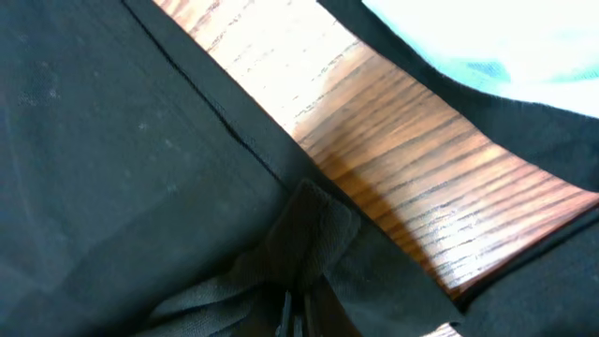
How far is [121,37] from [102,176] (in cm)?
7.4

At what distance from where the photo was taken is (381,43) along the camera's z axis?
0.13 m

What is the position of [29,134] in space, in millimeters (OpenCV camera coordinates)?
(-148, -18, 166)

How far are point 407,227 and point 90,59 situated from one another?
18.0 cm

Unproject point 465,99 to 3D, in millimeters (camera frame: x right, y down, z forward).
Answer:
(72, -29, 129)

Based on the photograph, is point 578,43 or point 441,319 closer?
point 578,43

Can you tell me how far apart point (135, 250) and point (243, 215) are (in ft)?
0.24

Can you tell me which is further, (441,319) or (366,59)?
(441,319)

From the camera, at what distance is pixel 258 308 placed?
6.4 centimetres

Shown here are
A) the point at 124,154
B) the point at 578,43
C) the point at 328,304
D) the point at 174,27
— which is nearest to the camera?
the point at 328,304

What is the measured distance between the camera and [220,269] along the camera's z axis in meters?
0.17

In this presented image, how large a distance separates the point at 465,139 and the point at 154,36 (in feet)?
0.50

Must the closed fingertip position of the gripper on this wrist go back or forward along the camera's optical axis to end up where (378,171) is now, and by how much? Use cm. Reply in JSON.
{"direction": "forward", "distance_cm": 5.1}

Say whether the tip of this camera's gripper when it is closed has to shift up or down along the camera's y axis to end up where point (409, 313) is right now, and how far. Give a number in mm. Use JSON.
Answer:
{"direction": "down", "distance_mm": 42}

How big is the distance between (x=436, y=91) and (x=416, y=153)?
0.095ft

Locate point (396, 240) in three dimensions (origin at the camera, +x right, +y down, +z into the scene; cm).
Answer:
(5.1, 3.7, 15.4)

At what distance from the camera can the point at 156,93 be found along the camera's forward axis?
0.491ft

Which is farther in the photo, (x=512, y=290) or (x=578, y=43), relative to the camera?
(x=512, y=290)

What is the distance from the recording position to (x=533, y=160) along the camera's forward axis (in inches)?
5.18

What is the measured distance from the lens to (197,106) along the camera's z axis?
0.488ft

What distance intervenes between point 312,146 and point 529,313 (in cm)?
13.7

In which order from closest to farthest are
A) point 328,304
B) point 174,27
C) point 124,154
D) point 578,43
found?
point 328,304 → point 578,43 → point 174,27 → point 124,154

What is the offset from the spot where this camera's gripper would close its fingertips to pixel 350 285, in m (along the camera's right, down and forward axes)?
(0.027, 0.025, 0.059)

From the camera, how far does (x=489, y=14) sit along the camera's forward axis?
0.12m

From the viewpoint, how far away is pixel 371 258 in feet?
0.50

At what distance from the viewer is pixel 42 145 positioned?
16.7 centimetres

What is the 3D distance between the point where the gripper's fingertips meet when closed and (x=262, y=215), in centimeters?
6.8
